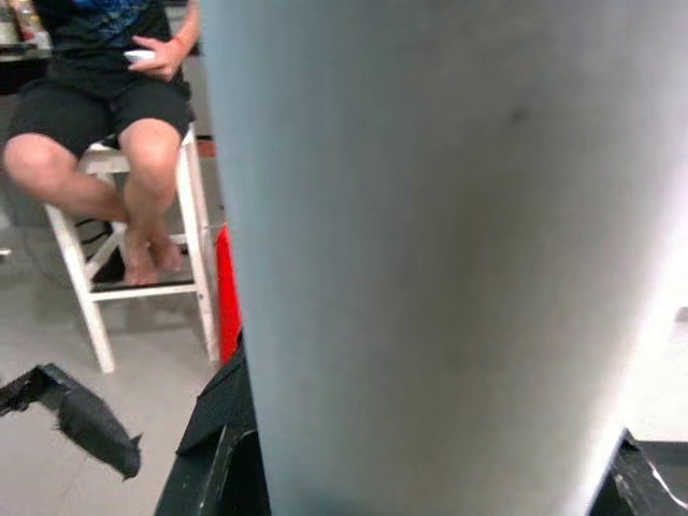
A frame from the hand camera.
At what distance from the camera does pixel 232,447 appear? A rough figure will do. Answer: 6 centimeters
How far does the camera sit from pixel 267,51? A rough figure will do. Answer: 4 centimeters
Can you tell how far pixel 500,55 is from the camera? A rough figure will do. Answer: 4 centimeters
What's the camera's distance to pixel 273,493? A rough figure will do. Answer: 6 centimeters
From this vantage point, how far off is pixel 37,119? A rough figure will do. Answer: 92 centimeters
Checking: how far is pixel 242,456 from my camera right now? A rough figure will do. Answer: 6 centimeters
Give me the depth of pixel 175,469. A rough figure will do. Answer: 6 centimeters
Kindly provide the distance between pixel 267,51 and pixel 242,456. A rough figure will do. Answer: 5 centimeters
